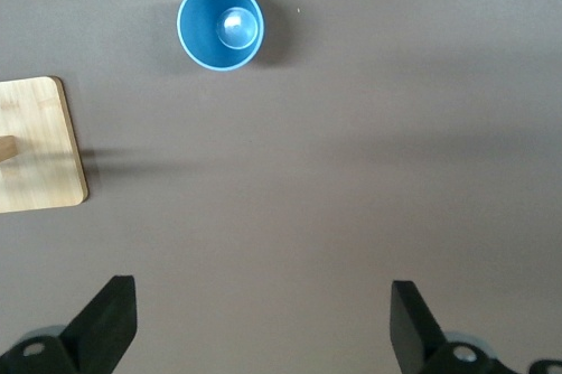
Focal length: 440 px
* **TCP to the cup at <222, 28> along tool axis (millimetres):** 340
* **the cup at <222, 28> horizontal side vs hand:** left
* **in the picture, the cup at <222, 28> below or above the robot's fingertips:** above
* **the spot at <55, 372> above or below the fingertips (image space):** below
